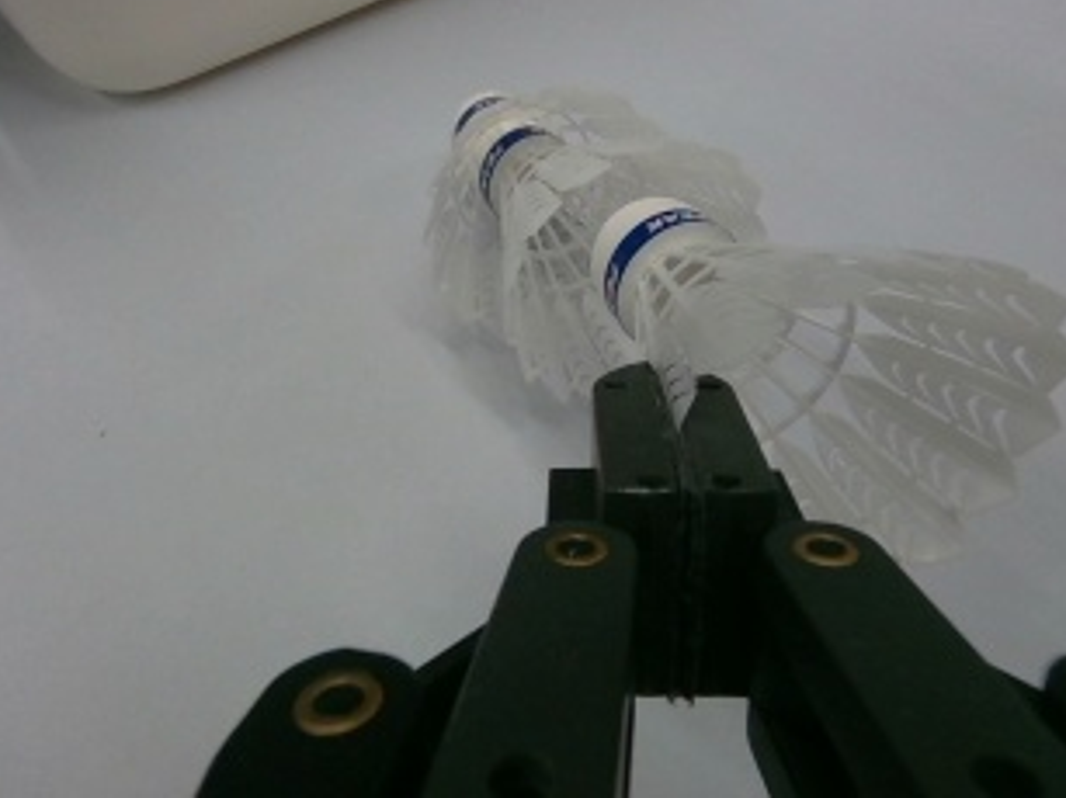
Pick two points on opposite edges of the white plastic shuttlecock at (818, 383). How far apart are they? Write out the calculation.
Actual span ≈ 6.6 cm
Edge pixels: (645, 349), (1054, 430)
Span in the image = √((1054 - 645)² + (430 - 349)²) = 417 px
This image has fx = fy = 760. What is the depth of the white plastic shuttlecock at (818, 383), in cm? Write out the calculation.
Distance = focal length × actual span / span in the image = 760 × 6.6 / 417 = 12.0 cm
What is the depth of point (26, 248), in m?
0.218
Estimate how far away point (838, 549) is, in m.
0.072
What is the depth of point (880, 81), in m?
0.260
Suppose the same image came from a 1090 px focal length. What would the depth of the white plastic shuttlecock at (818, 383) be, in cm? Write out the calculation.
Distance = focal length × actual span / span in the image = 1090 × 6.6 / 417 = 17.3 cm
